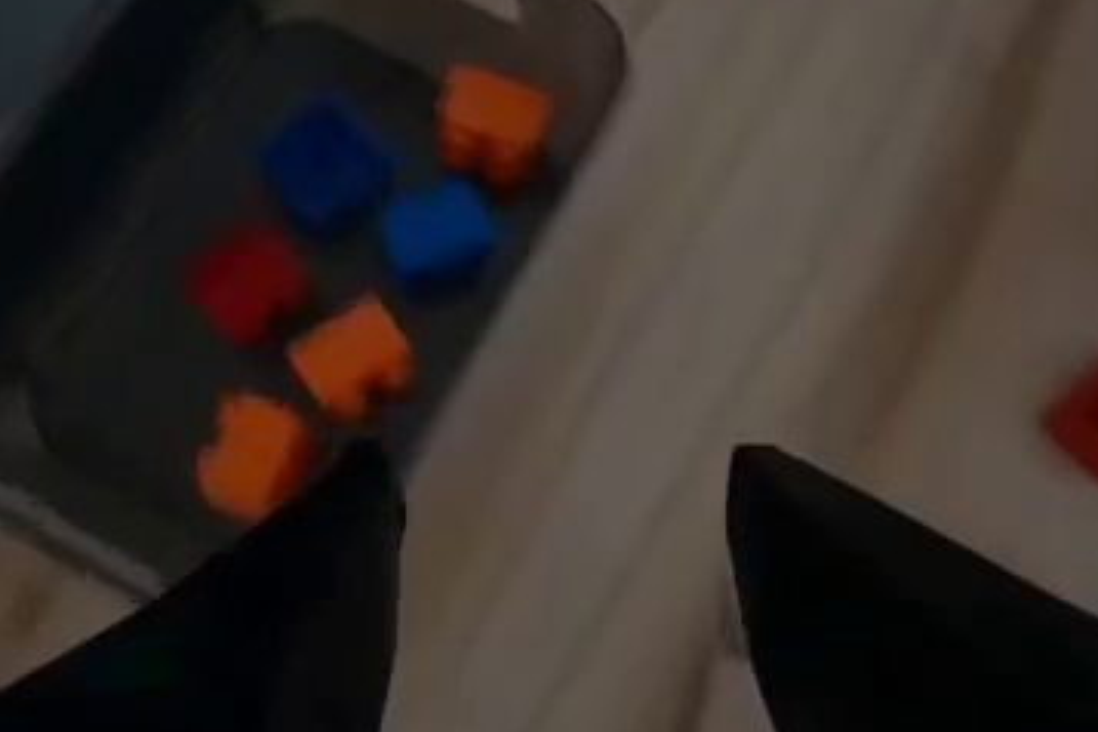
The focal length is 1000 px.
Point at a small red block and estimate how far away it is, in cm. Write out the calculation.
Location: (250, 287)
Opposite edges: (208, 312), (290, 252)
Apparent span = sqrt((290 - 208)^2 + (312 - 252)^2) = 102 px
Physical span: about 3.0 cm
Distance = focal length * physical span / apparent span = 1000 * 3.0 / 102 = 29.4 cm
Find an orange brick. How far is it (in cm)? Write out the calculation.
Location: (352, 352)
Opposite edges: (312, 390), (400, 334)
Apparent span = sqrt((400 - 312)^2 + (390 - 334)^2) = 104 px
Physical span: about 3.1 cm
Distance = focal length * physical span / apparent span = 1000 * 3.1 / 104 = 29.8 cm
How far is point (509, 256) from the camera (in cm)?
33.1
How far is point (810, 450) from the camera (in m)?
0.33
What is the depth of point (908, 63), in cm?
35.8
